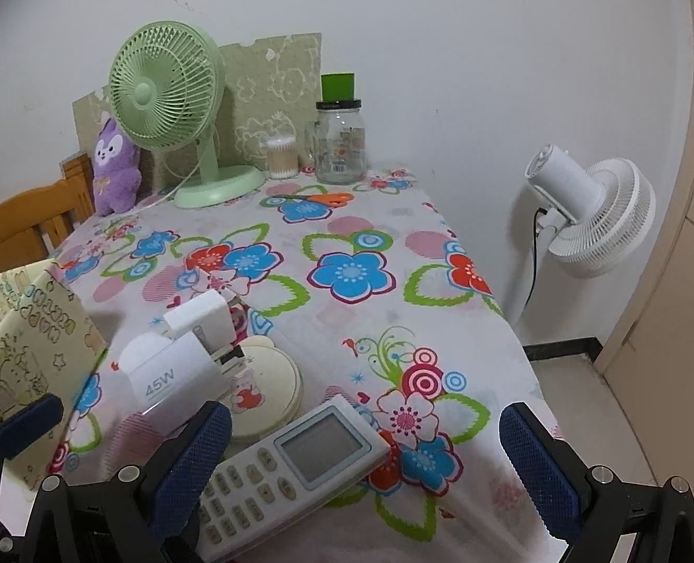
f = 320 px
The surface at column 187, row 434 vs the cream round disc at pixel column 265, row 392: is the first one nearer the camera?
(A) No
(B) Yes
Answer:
(B)
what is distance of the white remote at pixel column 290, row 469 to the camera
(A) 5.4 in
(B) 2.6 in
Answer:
(A)
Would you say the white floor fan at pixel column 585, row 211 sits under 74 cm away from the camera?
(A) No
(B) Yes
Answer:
(B)
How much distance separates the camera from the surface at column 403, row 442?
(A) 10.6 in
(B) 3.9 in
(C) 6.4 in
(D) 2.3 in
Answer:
(C)
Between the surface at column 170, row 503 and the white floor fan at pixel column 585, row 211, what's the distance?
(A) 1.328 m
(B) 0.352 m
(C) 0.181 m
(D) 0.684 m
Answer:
(D)
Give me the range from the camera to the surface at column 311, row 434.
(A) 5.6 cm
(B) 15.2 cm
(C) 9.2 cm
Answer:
(B)
